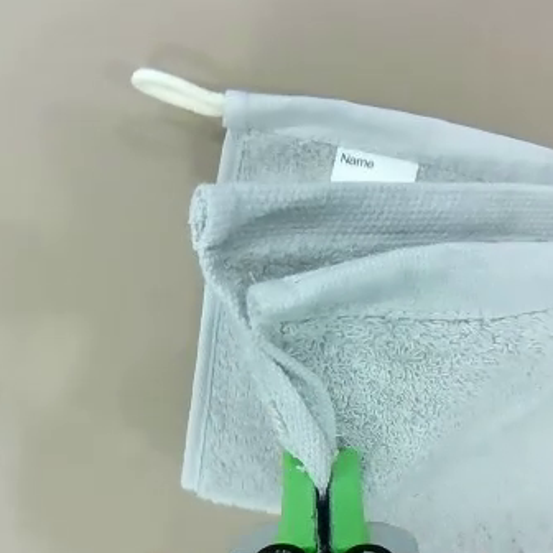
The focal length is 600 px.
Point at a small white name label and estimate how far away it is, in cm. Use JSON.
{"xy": [374, 163], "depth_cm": 20.8}
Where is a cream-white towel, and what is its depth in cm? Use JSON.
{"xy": [469, 362], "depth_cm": 19.7}
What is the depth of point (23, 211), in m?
0.232
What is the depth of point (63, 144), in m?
0.222
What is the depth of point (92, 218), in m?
0.230
